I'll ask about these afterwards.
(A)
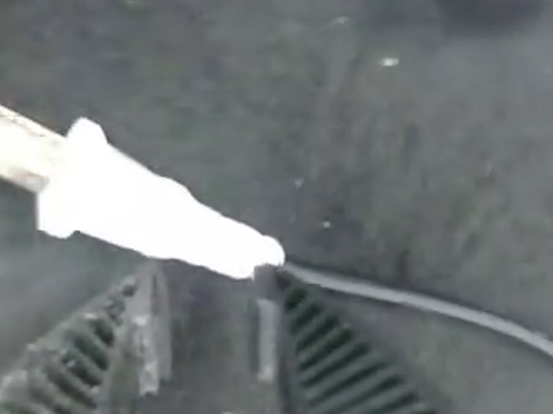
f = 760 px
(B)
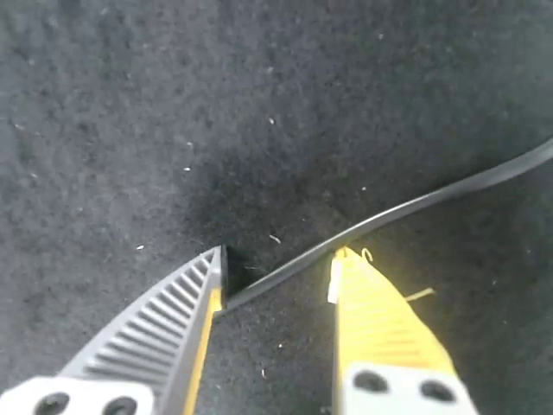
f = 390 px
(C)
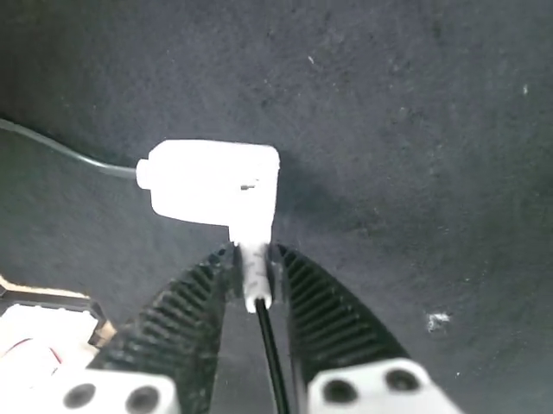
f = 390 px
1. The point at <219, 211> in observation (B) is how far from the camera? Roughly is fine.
11 cm.
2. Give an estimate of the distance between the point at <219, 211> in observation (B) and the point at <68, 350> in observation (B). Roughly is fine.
7 cm.
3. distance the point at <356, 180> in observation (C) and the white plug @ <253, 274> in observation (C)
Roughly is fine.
6 cm.
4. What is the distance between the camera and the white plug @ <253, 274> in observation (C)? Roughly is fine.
13 cm.
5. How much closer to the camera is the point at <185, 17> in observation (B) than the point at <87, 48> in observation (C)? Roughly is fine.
5 cm.
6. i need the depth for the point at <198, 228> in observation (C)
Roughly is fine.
18 cm.
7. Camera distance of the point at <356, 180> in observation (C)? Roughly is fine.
16 cm.
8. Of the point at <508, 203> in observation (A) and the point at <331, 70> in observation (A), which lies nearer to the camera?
The point at <331, 70> in observation (A).
